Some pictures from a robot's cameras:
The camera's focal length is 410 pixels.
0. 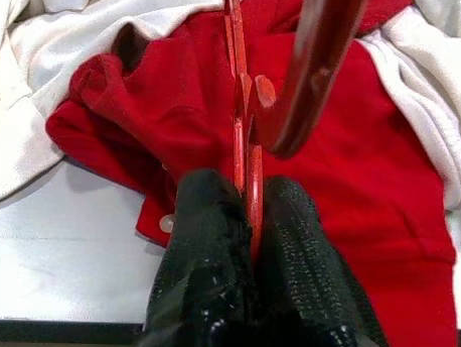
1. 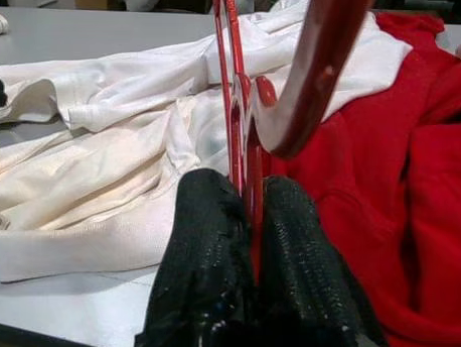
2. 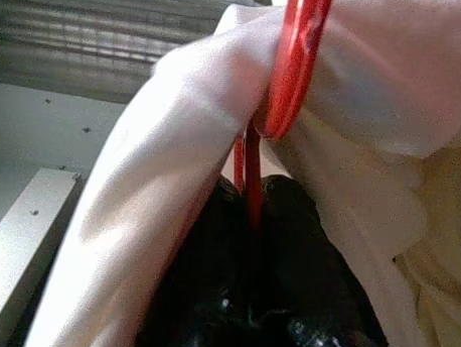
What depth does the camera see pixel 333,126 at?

86 mm.

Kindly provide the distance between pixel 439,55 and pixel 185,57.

Just about 55 mm.

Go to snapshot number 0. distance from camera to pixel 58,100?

227 mm or so.

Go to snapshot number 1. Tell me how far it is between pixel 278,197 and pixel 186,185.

Best guess: 20 mm.

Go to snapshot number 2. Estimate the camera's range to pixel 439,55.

The depth is 85 mm.

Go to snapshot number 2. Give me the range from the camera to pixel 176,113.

Maybe 63 mm.

